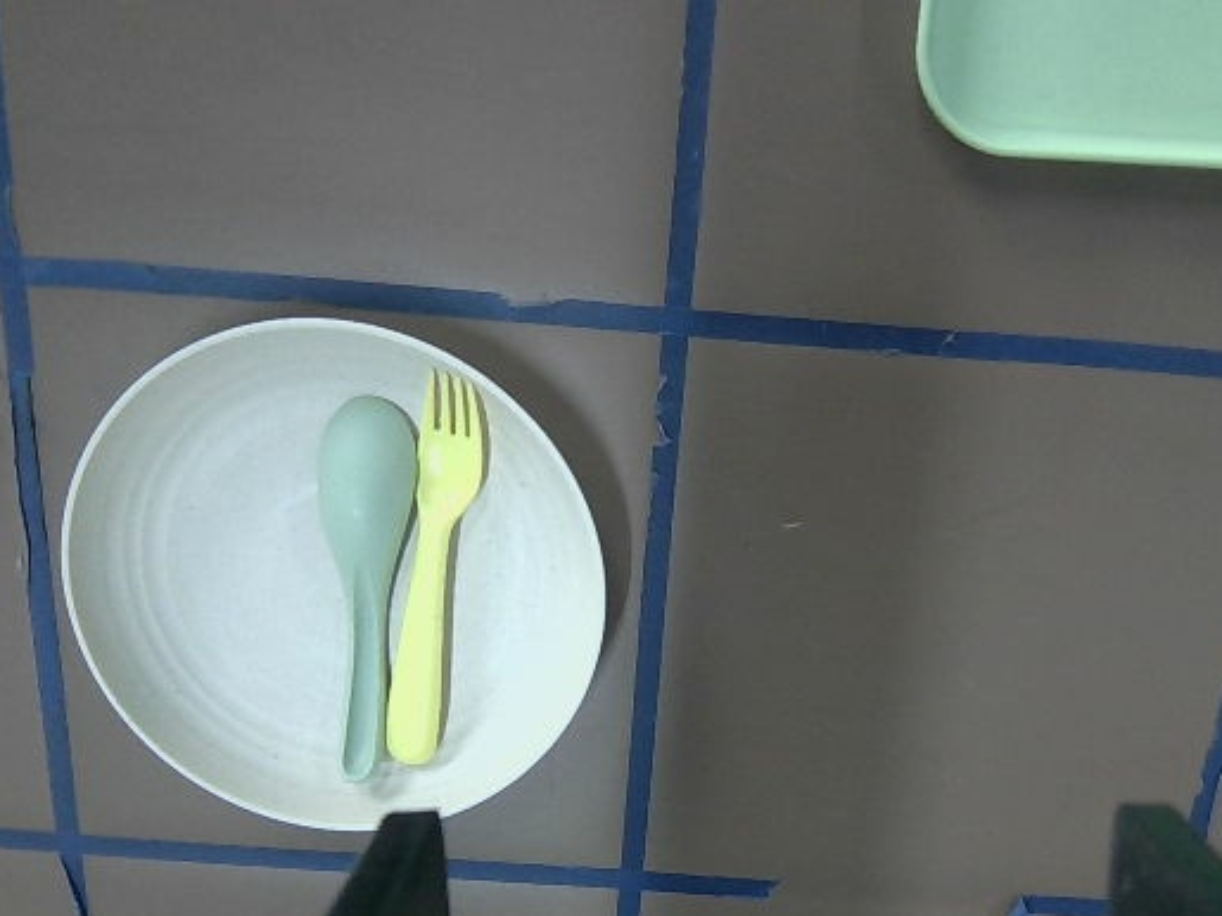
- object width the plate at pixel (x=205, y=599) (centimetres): 20.0
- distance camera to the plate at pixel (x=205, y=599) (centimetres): 43.2
